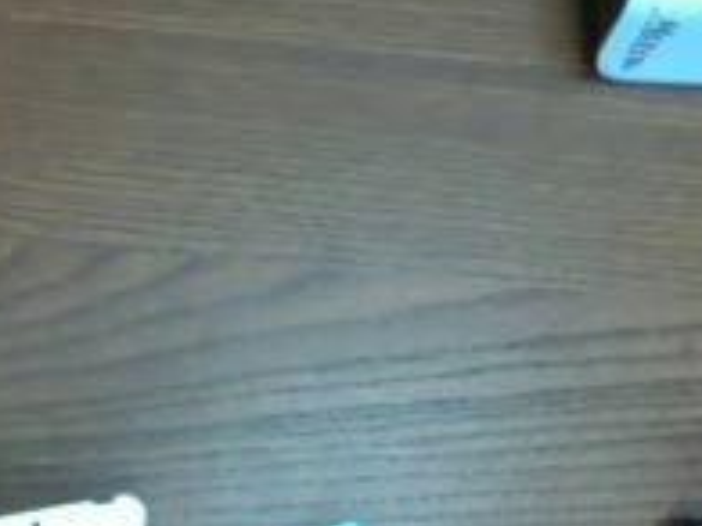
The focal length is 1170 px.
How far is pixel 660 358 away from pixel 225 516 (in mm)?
180

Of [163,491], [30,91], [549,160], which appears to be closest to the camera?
[163,491]

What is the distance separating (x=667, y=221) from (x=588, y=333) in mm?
58

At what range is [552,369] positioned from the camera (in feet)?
1.488

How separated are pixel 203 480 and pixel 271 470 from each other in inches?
1.00

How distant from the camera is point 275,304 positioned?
0.441m

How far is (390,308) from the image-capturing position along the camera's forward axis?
1.472 feet

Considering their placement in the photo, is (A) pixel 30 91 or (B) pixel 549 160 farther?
(B) pixel 549 160

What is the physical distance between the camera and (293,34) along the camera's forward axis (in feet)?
1.552

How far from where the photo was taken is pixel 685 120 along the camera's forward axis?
0.494 m

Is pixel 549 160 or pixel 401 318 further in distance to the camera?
pixel 549 160

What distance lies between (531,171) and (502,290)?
0.051 m

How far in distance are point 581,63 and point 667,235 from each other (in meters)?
0.079

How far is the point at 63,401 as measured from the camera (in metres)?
0.415

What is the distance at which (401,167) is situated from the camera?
466 millimetres

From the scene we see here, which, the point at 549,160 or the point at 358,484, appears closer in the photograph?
the point at 358,484

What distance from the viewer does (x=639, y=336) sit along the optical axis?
46.4 centimetres

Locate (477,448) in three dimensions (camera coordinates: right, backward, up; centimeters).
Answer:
(4.6, -43.9, -7.0)

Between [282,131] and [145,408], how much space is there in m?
0.121

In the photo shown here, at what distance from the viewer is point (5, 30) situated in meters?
0.451

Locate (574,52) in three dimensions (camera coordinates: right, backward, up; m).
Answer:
(0.090, -0.494, 0.085)

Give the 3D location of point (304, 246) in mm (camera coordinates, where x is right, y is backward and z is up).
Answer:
(-19, -449, 6)

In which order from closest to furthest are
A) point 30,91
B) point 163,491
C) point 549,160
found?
point 163,491 → point 30,91 → point 549,160
